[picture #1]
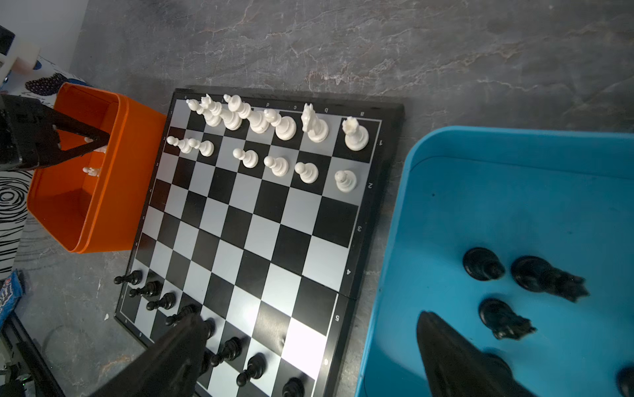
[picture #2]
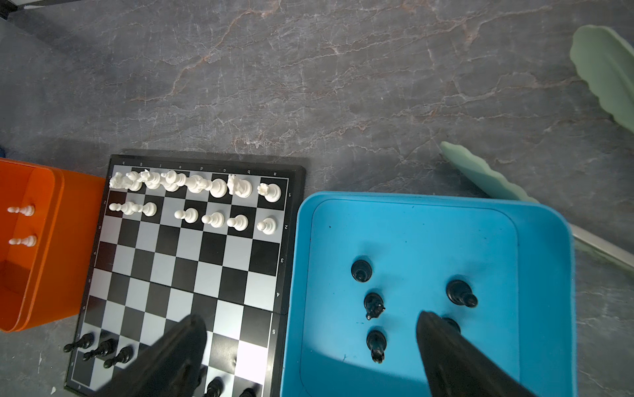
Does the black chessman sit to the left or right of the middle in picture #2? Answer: left
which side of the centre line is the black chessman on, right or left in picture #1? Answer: right
